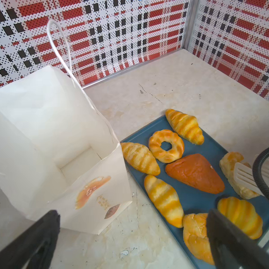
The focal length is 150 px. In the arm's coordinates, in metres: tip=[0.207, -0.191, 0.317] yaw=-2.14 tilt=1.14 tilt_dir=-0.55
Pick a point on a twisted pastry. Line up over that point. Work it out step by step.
Twisted pastry: at (228, 163)
Where the gripper would land: (136, 249)
Error right in the picture ≈ 0.245 m
Error up in the picture ≈ 0.168 m
Picture right, in the arm's axes = (cos(yaw), sin(yaw)) = (cos(-2.14), sin(-2.14)) = (-0.539, -0.842)
Picture up, in the arm's axes = (-sin(yaw), cos(yaw)) = (0.842, -0.539)
Move = error right × picture right + error up × picture up = 0.245 × (-0.539, -0.842) + 0.168 × (0.842, -0.539) = (0.009, -0.297) m
Goal = tip + move = (0.207, -0.191) + (0.009, -0.297) = (0.216, -0.488) m
Length of the move = √(0.009² + (-0.297)²) = 0.297 m
Lined up already (within 0.02 m)? 0.297 ≥ 0.02, so no
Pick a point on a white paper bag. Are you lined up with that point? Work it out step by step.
White paper bag: at (44, 130)
Where the gripper would land: (136, 249)
Error right in the picture ≈ -0.200 m
Error up in the picture ≈ 0.197 m
Picture right, in the arm's axes = (cos(yaw), sin(yaw)) = (cos(-2.14), sin(-2.14)) = (-0.539, -0.842)
Picture up, in the arm's axes = (-sin(yaw), cos(yaw)) = (0.842, -0.539)
Move = error right × picture right + error up × picture up = -0.200 × (-0.539, -0.842) + 0.197 × (0.842, -0.539) = (0.274, 0.062) m
Goal = tip + move = (0.207, -0.191) + (0.274, 0.062) = (0.481, -0.129) m
Length of the move = √(0.274² + 0.062²) = 0.281 m
Lined up (within 0.02 m)? 0.281 ≥ 0.02, so no
